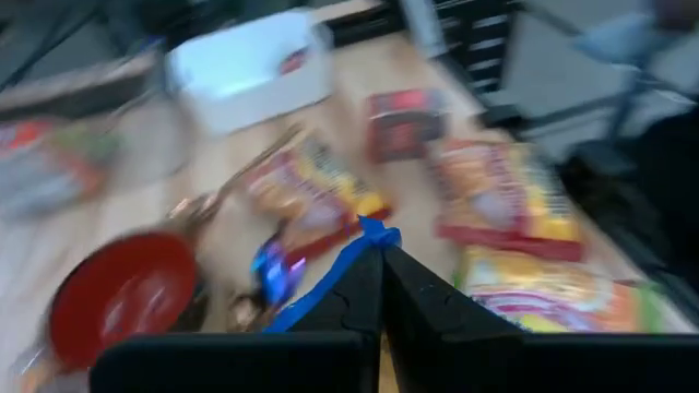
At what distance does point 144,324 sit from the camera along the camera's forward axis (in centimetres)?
27.5

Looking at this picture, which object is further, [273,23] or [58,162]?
[273,23]

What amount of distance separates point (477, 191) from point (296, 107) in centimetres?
29.2

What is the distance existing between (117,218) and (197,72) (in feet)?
0.824

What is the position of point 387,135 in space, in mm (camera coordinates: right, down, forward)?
(38, -68, 378)

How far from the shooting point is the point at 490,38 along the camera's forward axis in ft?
2.193

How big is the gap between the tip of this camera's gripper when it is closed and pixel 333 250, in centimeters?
23.1

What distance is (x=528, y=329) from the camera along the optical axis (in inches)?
8.95

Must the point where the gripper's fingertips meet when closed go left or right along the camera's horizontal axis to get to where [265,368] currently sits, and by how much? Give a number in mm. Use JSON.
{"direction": "left", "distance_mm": 19}

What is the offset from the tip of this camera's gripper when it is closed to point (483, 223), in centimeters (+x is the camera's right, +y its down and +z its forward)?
(9.9, 0.0, 18.3)

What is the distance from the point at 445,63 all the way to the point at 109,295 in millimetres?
505

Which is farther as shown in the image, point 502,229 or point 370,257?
point 502,229

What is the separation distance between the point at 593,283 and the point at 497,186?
0.098m

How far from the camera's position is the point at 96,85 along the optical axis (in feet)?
1.963

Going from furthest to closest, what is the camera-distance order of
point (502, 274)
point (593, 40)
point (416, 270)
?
point (593, 40), point (502, 274), point (416, 270)

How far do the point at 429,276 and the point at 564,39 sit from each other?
2.668m

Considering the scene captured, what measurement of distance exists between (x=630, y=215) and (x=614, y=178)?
3.3 centimetres

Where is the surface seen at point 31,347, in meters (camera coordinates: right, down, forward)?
(-0.286, 0.132, 0.312)

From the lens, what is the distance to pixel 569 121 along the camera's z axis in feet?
5.546

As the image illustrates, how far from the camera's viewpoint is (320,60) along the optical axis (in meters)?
0.451

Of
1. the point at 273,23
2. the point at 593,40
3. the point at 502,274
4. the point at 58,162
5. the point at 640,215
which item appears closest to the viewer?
the point at 502,274

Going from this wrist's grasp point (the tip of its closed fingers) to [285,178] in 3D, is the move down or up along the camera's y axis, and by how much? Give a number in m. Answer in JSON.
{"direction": "up", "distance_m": 0.040}

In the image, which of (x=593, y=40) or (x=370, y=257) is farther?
(x=593, y=40)

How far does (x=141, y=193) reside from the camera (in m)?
0.427

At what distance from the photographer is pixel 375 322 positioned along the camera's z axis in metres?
0.062

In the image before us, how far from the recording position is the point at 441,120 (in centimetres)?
36.1

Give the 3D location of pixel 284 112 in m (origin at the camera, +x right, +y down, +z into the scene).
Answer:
(-0.093, -0.120, 0.489)
